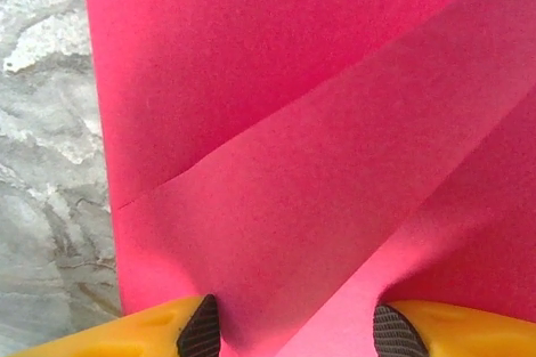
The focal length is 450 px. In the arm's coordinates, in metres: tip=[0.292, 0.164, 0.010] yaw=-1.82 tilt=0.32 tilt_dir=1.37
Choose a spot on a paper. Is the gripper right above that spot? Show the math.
Paper: pixel (276, 98)
Spot straight below the gripper: (305, 312)
Gap right in the image: about -0.003 m
Gap up in the image: about 0.048 m
Image right, in the arm's axes = (cos(yaw), sin(yaw)) = (cos(-1.82), sin(-1.82)) = (-0.247, -0.969)
Image up, in the arm's axes = (-sin(yaw), cos(yaw)) = (0.969, -0.247)
Move = gap right * image right + gap up * image up = -0.003 * (-0.247, -0.969) + 0.048 * (0.969, -0.247) = (0.047, -0.009) m
New position = tip + move = (0.292, 0.164) + (0.047, -0.009) = (0.339, 0.155) m
Length of the move = sqrt(0.047^2 + (-0.009)^2) = 0.048 m
Lined up (within 0.02 m)? 0.048 >= 0.02, so no
